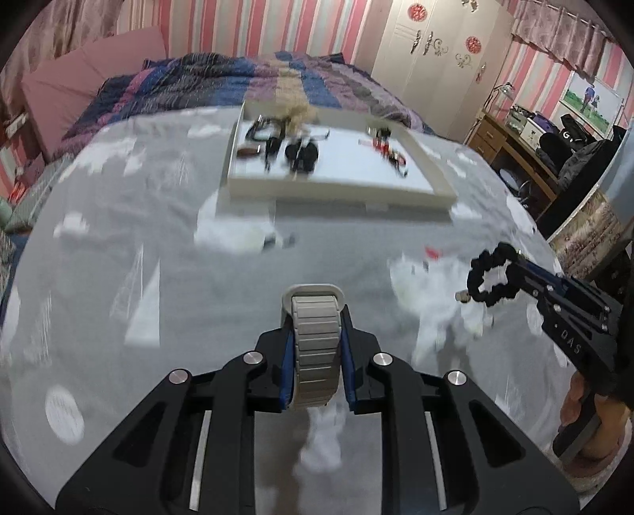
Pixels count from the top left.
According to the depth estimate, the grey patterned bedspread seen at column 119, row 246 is twenty centimetres from the camera.
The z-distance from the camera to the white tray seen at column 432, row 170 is thirty-eight centimetres.
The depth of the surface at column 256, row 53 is one hundred ninety-six centimetres.
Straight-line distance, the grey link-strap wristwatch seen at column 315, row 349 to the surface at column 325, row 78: one hundred seventy-nine centimetres.
